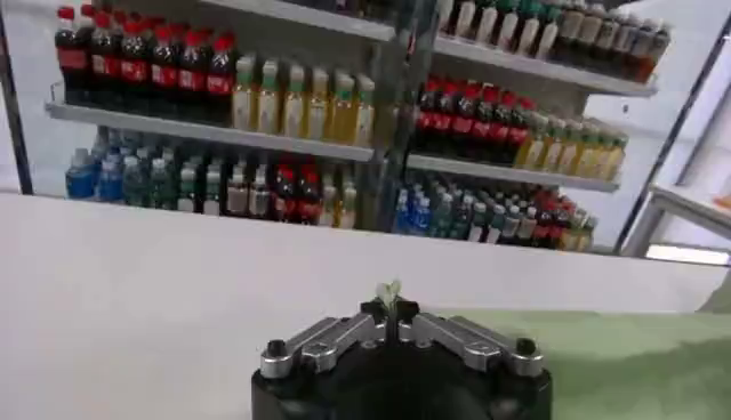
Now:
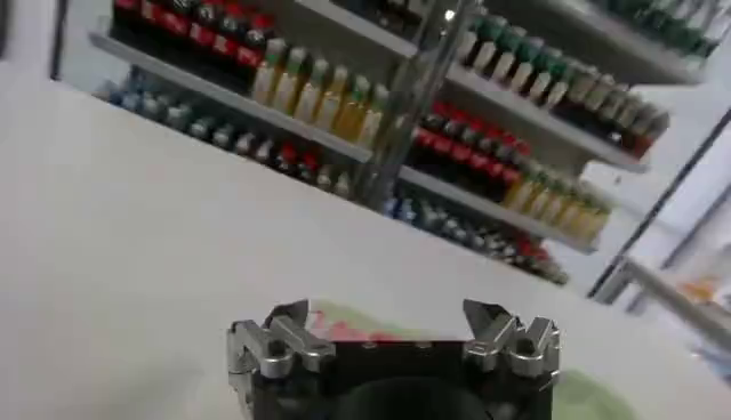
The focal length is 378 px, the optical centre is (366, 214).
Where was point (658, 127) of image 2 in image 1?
[660, 43]
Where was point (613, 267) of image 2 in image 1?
[643, 199]
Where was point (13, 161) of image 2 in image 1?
[23, 345]
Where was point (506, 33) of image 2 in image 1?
out of view
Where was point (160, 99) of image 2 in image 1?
[139, 154]
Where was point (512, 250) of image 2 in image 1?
[534, 209]
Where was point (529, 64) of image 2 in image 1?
[513, 14]
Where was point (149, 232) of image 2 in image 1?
[211, 386]
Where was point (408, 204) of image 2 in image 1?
[419, 191]
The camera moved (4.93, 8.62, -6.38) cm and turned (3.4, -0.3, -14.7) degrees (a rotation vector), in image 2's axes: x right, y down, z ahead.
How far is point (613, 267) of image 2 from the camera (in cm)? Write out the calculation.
Match in image 1: (643, 199)
Lens distortion: small
Corrected for the turn = (643, 199) rotated by (-3.4, 0.3, 14.7) degrees = (639, 293)
Disparity in x = 639 - 613 = 26 px
Pixels from centre = 639 - 366 = 273 px
Depth = (focal length × move right - pixels from centre × move ahead) / disparity = (378 × 4.93 - 273 × (-6.38)) / 26 = (1863.54 - (-1741.74)) / 26 = 3605.28 / 26 = 138.7 cm
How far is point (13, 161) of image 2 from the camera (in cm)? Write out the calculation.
Match in image 1: (23, 345)
Lens distortion: small
Corrected for the turn = (23, 345) rotated by (-3.4, 0.3, 14.7) degrees = (-4, 277)
Disparity in y = 277 - 161 = 116 px
Pixels from centre = 277 - 214 = 63 px
Depth = (focal length × move down - pixels from centre × move ahead) / disparity = (378 × 8.62 - 63 × (-6.38)) / 116 = (3258.36 - (-401.94)) / 116 = 3660.3 / 116 = 31.6 cm
